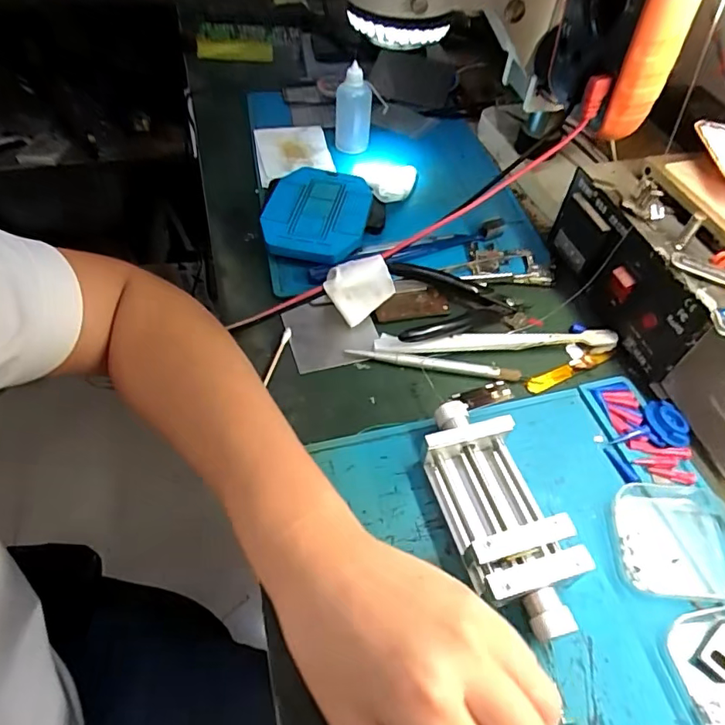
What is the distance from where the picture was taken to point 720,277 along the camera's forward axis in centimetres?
33.0

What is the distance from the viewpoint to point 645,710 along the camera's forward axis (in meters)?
0.258

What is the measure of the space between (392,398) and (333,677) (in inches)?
7.28

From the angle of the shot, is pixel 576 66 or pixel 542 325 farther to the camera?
pixel 542 325

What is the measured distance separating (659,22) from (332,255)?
0.252 metres

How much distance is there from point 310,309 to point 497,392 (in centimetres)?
15.8

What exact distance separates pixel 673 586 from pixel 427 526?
138mm

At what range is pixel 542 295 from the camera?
441mm

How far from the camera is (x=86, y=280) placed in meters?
0.326

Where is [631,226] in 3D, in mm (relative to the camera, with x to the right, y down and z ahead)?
(184, -93, 358)

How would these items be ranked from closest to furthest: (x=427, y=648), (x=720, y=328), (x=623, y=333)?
(x=427, y=648) < (x=720, y=328) < (x=623, y=333)

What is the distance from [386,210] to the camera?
1.564 ft

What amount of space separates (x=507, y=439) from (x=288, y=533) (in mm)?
168

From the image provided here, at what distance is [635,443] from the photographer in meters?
0.346

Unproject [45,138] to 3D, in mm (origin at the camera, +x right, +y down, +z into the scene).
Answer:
(-573, -405, 948)

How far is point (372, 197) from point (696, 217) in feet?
0.844

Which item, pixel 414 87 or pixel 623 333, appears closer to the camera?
pixel 623 333

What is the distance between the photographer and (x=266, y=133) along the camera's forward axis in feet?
1.846

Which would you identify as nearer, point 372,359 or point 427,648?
point 427,648

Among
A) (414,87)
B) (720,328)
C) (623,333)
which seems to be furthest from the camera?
(414,87)

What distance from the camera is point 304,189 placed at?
46.6 centimetres

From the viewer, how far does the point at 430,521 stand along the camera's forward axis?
311 mm

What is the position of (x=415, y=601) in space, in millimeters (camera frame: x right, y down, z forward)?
(22, 100, 220)
